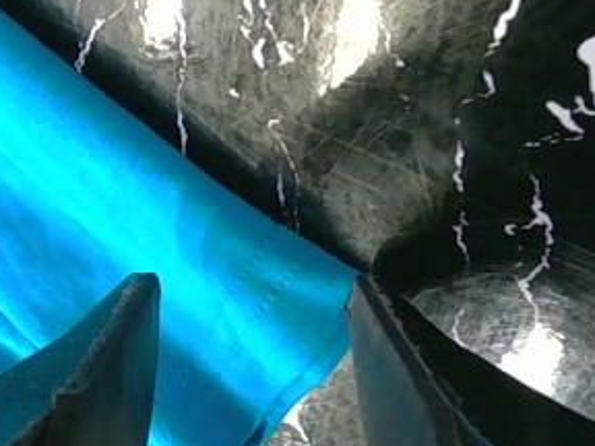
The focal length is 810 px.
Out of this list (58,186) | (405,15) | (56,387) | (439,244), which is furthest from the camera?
(58,186)

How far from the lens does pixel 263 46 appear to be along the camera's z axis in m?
0.134

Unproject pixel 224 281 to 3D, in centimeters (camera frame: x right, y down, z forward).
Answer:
(-1.5, 1.2, 16.3)

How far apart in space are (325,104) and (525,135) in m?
0.033

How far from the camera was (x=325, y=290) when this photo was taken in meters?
0.154

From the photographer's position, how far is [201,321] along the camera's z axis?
0.566ft

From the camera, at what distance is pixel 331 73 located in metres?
0.130

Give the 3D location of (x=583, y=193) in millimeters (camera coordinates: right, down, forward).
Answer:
(41, -4, 119)

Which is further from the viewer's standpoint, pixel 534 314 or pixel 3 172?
pixel 3 172

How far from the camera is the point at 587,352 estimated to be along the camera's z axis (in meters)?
0.135

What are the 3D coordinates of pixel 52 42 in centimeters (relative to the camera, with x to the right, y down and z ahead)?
(-5.0, -3.7, 16.0)

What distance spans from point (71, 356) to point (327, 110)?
0.059 metres

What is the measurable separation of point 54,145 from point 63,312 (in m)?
0.047

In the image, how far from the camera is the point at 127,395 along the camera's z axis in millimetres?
107

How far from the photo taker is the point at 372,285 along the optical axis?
134mm

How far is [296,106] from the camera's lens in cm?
13.7

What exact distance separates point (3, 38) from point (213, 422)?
9.5cm

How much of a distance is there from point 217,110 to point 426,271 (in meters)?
0.047

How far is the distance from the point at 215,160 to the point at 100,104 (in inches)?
1.05

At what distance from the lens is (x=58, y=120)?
16.1 cm

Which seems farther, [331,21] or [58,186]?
[58,186]

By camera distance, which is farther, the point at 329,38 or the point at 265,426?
the point at 265,426

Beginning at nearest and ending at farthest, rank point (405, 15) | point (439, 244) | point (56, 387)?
1. point (56, 387)
2. point (405, 15)
3. point (439, 244)
